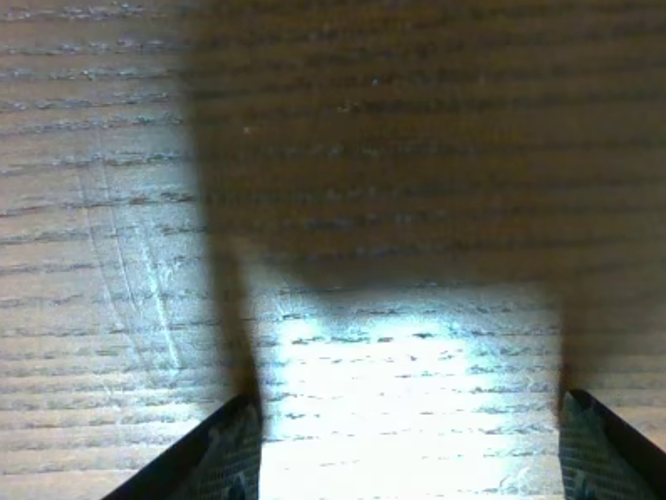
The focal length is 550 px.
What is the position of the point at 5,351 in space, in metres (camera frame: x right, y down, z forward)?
(-0.053, 0.016, 0.096)

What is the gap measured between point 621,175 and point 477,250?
24mm

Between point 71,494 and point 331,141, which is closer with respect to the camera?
point 331,141

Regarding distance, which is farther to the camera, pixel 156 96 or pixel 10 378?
pixel 10 378

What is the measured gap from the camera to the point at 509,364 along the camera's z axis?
0.295 feet

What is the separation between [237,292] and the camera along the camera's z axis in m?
0.09

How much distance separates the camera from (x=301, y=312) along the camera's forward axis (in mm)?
89

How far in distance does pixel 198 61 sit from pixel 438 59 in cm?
3.1

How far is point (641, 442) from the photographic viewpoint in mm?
70

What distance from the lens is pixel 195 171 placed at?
0.262ft

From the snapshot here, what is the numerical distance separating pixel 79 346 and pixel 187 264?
0.081 ft

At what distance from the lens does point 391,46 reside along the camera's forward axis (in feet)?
0.23

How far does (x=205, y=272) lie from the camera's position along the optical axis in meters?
0.09

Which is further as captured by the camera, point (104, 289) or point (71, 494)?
point (71, 494)

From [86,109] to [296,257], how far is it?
35 mm

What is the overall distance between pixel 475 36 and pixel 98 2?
0.157 ft

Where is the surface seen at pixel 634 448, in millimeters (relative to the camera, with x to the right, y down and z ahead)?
(40, 27, 68)

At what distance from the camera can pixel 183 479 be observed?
0.231ft

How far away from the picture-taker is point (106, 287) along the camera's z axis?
3.52 inches

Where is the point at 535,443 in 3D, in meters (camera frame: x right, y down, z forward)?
(0.038, 0.036, 0.097)

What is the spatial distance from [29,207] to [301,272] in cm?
4.0
